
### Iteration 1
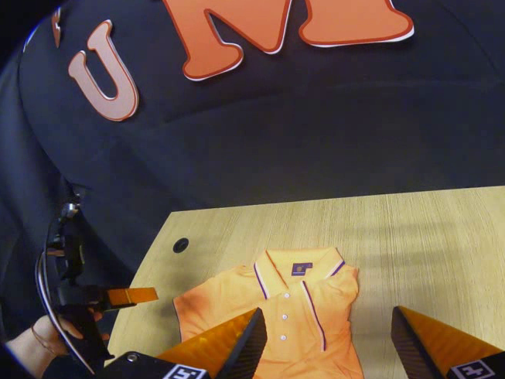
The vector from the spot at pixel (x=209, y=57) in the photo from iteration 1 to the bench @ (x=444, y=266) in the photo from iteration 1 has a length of 55.8cm.

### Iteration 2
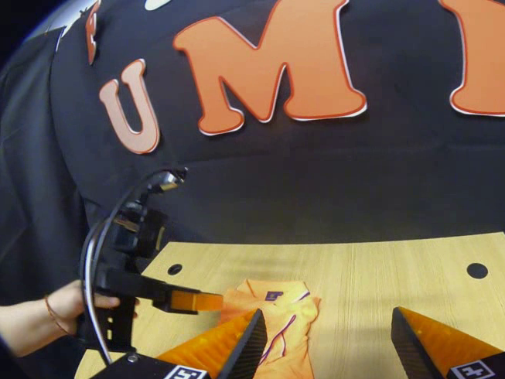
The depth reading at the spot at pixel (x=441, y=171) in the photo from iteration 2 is 39.2cm.
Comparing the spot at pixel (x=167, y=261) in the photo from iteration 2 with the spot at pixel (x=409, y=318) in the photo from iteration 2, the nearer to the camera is the spot at pixel (x=409, y=318) in the photo from iteration 2.
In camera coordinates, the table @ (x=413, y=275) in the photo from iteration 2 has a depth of 42.0cm.
